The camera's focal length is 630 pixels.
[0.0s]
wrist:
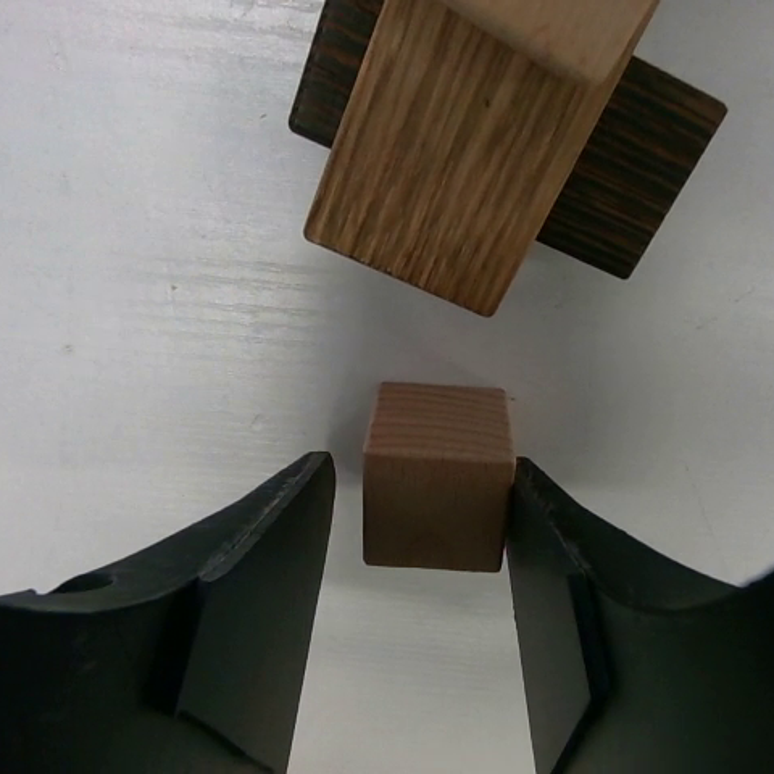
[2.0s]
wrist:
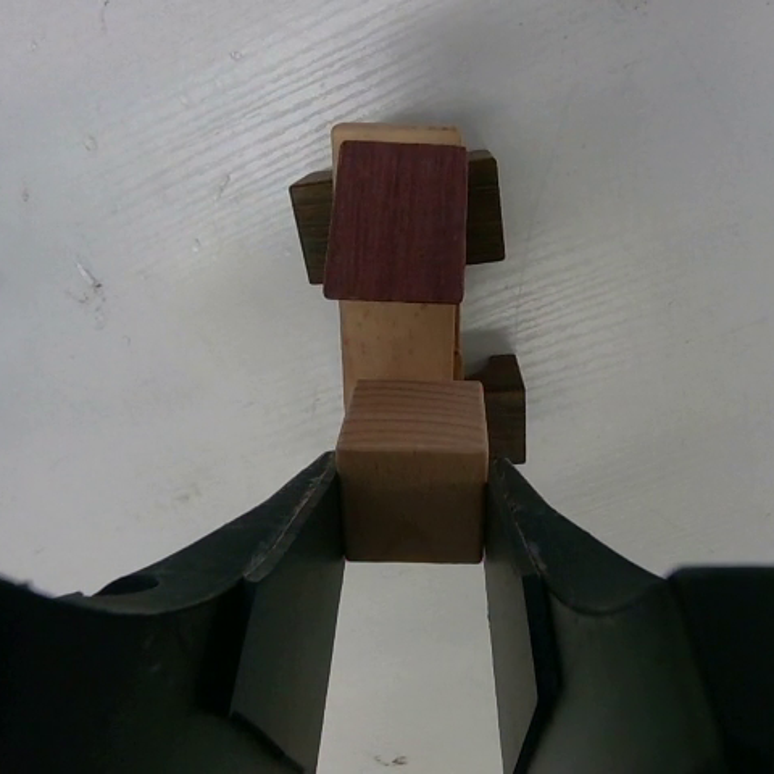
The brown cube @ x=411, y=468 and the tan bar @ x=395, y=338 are 2.0 in apart.
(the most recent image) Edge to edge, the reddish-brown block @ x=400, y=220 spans 1.1 in.
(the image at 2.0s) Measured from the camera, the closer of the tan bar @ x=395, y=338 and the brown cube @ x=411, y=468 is the brown cube.
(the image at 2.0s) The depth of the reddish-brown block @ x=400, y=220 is 5.5 in.
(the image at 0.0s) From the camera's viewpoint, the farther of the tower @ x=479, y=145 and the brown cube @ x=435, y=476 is the brown cube.
